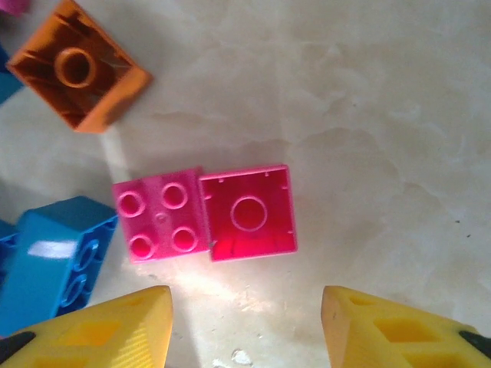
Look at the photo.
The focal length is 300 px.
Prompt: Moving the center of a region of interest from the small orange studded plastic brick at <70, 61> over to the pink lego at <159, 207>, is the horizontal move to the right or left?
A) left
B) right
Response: B)

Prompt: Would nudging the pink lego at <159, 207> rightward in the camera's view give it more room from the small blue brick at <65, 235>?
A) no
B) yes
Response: B)

